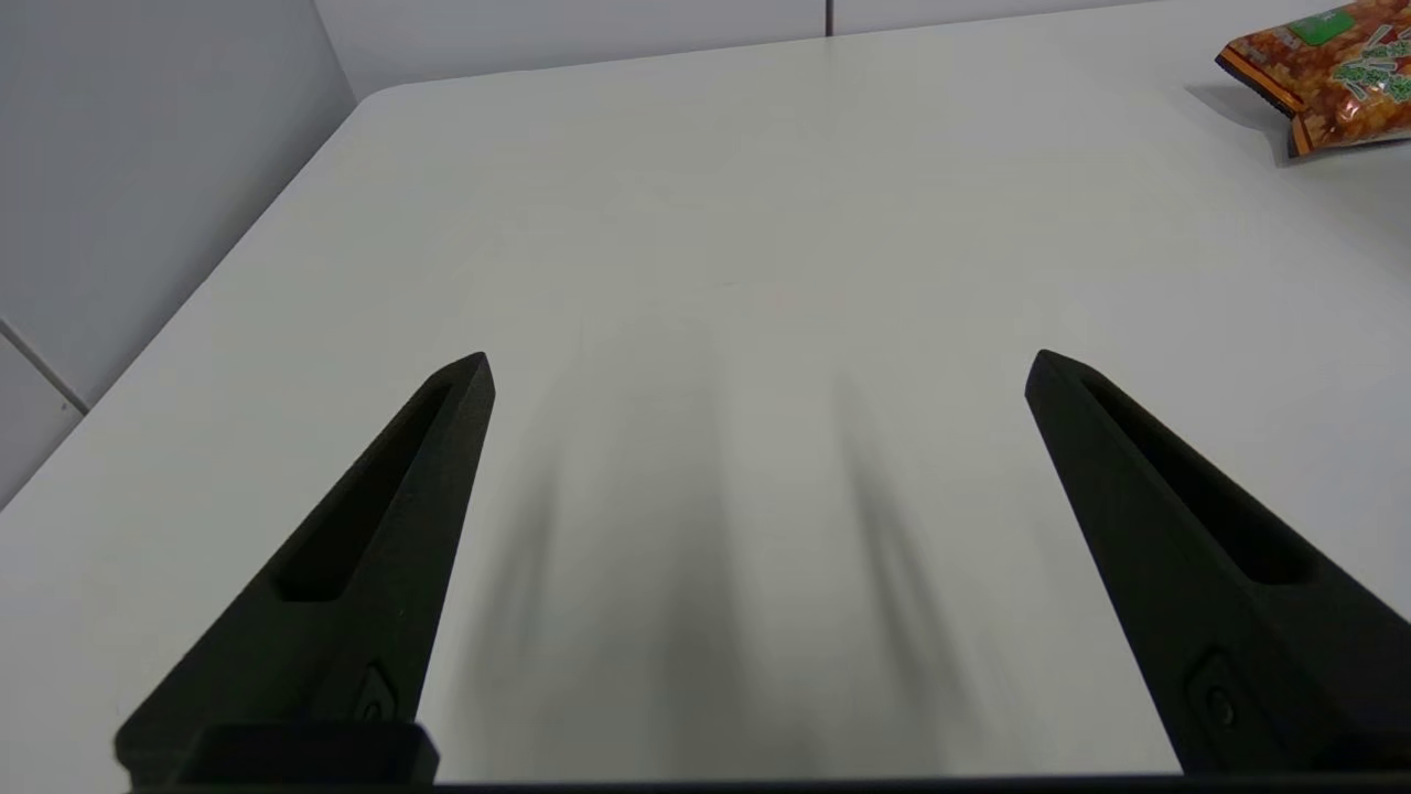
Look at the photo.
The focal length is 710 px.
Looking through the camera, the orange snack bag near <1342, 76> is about 33.3 centimetres away.
